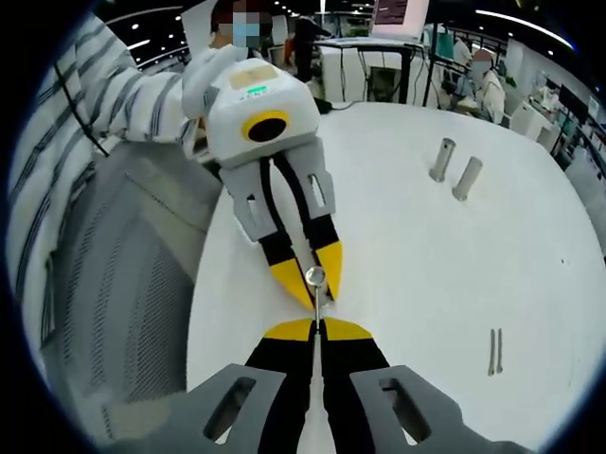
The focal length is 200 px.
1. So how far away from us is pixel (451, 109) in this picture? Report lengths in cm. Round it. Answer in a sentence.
Looking through the camera, pixel (451, 109) is about 131 cm away.
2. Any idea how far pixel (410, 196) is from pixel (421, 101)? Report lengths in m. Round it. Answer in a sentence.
In the real scene, pixel (410, 196) and pixel (421, 101) are separated by 1.88 m, point to point.
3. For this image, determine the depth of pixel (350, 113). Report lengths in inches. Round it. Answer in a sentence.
The estimated depth of pixel (350, 113) from the camera is 15 in.
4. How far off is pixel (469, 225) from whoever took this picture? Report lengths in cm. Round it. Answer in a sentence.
Pixel (469, 225) sits 20 cm from the camera.
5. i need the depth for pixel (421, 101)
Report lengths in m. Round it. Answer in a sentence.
In this image, the depth of pixel (421, 101) is roughly 1.40 m.
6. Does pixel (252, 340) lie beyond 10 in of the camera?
No.
